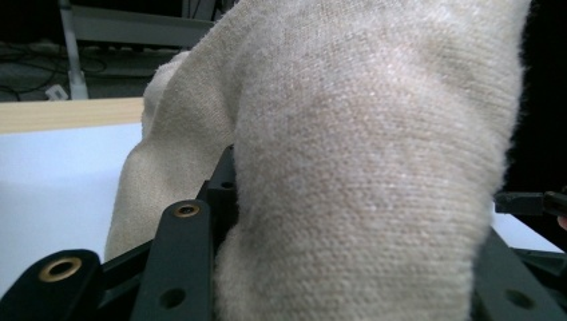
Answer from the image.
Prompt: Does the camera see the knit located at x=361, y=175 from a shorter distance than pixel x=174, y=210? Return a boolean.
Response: true

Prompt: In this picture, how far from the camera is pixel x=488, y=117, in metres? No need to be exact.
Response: Looks like 0.06 m.

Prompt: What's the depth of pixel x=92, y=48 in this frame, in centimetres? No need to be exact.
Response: Estimated at 173 cm.

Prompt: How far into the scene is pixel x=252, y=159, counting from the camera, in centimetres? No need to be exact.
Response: I'd estimate 7 cm.

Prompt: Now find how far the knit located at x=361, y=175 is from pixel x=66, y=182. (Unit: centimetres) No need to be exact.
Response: The distance is about 31 cm.

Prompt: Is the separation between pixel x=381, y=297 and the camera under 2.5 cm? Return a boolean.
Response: false

